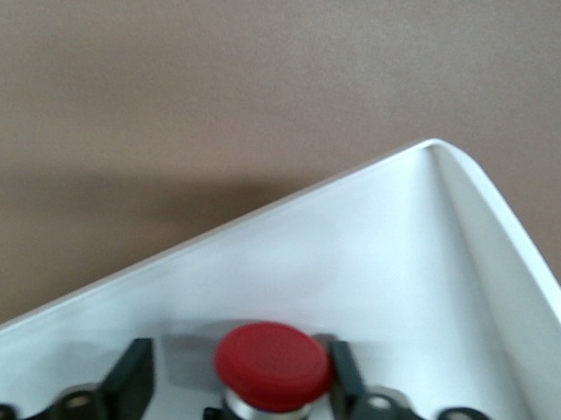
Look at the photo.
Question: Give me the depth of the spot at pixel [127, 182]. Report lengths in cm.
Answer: 29.3 cm

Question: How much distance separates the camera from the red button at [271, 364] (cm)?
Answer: 14.1 cm

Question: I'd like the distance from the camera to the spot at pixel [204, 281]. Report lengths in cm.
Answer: 15.1 cm

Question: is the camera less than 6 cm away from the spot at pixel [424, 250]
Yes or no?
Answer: No

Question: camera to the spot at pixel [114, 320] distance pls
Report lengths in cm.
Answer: 15.3 cm

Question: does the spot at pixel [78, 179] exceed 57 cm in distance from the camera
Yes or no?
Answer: No

